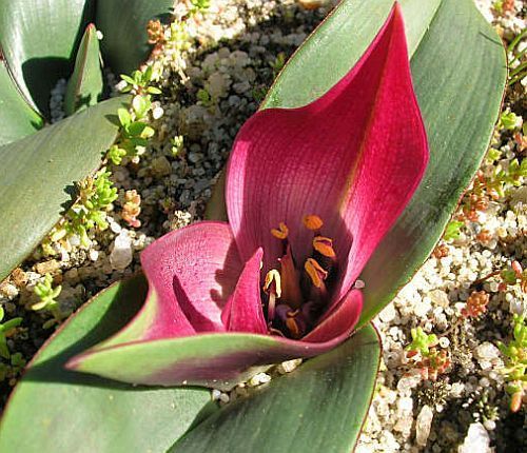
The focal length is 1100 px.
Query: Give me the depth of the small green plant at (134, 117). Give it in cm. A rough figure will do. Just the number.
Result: 21
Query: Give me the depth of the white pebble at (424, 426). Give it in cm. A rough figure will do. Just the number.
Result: 19
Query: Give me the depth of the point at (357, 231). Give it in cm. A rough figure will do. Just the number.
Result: 17
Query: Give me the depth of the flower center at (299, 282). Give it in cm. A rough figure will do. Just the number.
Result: 18
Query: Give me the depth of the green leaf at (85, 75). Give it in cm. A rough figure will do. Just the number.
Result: 21
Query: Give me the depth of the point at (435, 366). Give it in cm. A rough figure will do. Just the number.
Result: 19
